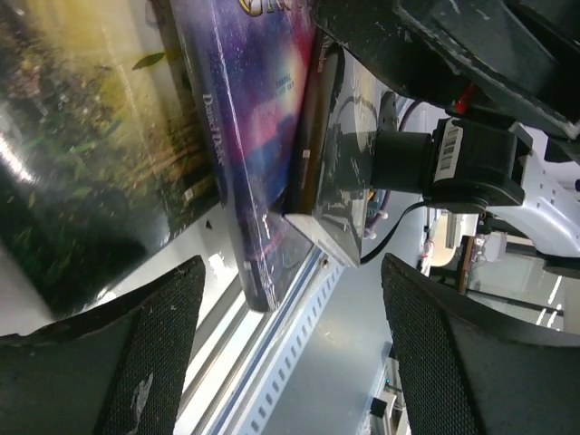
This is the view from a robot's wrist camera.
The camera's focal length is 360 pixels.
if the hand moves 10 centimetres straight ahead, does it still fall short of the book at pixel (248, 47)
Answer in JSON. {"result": false}
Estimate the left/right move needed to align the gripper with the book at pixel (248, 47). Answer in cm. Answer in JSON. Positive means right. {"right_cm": -1.6}
